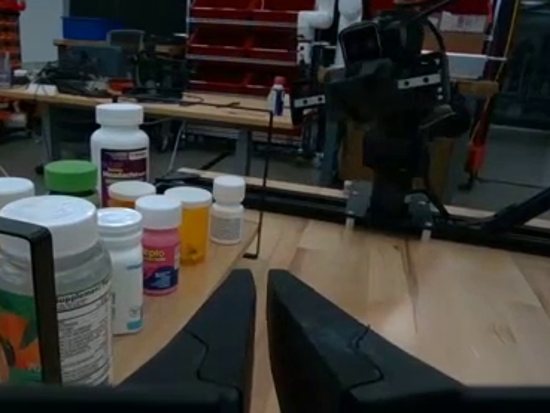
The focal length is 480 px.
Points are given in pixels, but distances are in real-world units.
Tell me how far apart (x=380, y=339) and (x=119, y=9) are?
4.672 m

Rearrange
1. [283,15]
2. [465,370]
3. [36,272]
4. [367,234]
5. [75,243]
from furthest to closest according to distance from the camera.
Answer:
[283,15], [367,234], [465,370], [75,243], [36,272]

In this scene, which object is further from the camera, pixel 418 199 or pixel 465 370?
pixel 418 199

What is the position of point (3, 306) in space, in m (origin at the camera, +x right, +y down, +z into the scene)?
(-0.137, 0.050, 0.229)

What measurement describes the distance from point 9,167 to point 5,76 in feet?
3.193

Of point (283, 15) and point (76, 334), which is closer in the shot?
point (76, 334)

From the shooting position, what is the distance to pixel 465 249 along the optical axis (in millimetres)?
707

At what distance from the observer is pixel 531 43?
4644 millimetres

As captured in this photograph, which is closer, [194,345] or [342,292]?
[194,345]

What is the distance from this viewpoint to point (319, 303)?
0.088 meters

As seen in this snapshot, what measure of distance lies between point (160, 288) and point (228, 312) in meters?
0.343

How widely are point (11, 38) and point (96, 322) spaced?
4806mm

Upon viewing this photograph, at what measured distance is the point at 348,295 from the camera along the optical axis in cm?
53.9

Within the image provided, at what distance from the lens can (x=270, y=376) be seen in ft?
1.235

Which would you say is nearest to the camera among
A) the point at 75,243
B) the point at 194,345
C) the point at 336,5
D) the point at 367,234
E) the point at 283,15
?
the point at 194,345

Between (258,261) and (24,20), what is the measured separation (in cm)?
469.3

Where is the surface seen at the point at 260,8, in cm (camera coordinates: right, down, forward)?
(-12.6, -157.4, 385.2)

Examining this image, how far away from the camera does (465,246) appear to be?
0.713 metres

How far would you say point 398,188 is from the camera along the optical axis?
725mm

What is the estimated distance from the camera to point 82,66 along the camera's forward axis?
113.38 inches

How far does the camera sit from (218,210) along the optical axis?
53.4 centimetres

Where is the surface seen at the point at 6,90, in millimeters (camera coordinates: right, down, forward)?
(-1400, -609, 2380)

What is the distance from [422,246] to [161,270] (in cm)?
42.1
